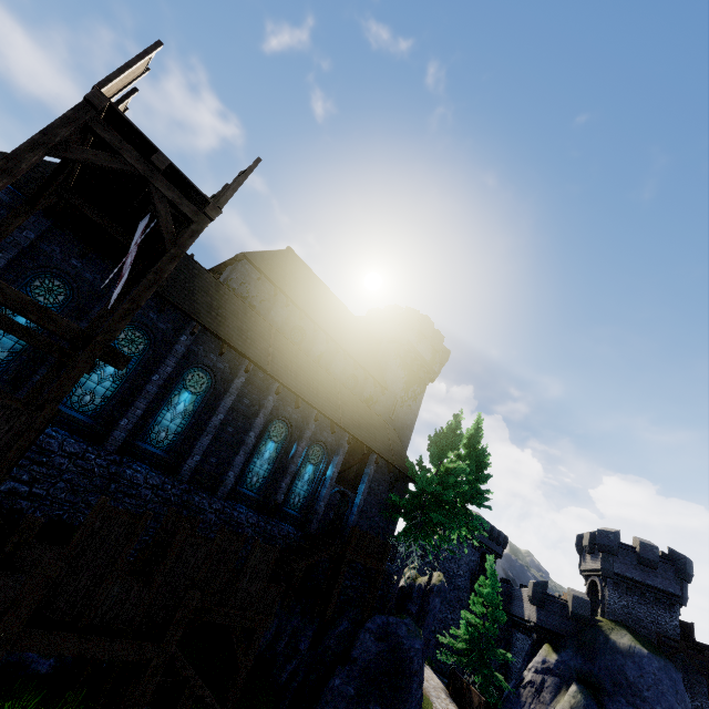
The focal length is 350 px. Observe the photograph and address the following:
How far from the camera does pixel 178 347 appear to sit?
14.7m

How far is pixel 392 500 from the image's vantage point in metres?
23.3

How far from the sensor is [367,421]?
80.2 ft

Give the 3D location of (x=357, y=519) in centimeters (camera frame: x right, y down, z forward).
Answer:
(17, 1004, 2164)

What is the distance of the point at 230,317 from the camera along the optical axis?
17.5m

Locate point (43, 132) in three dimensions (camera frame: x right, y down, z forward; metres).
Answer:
(-5.97, -4.27, 6.81)

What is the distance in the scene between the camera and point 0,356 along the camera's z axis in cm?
1127

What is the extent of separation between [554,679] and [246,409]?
3029 centimetres

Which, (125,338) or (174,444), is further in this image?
(174,444)

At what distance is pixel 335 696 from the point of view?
16203 mm

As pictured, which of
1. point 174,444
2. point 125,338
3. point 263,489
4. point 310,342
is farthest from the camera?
point 310,342

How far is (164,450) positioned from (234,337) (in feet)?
18.6

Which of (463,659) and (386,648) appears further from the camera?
(463,659)

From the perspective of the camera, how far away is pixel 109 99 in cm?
756

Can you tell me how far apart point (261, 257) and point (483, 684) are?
36097 millimetres

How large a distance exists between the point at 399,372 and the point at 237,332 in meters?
17.4

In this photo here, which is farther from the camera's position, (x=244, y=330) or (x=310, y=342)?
(x=310, y=342)

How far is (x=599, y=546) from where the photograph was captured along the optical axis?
1225 inches

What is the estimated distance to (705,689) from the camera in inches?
1036

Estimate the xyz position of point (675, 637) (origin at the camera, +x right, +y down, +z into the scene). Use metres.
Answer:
(24.99, 22.06, 27.62)

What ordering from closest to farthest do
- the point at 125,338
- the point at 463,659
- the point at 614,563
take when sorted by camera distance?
the point at 125,338 → the point at 463,659 → the point at 614,563

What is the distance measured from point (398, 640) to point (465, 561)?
32.6m

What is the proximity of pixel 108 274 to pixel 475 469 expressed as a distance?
88.6 ft
